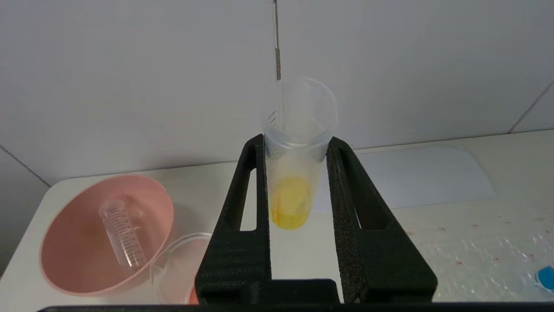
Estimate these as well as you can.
Depth ordering question: the spot at (134, 45) in front of the spot at (497, 244) relative to the camera? (Y/N)
Y
What's the z-distance of the spot at (98, 15) from the camera?
I'd estimate 27.6 centimeters.
distance camera the spot at (151, 293)
Roughly 34.8 centimeters.
Which has the lower depth value, the spot at (287, 195) or the spot at (520, 285)?
Pretty sure it's the spot at (287, 195).
What's the distance from my viewpoint to the spot at (90, 34)?
The depth is 28.9 centimeters.
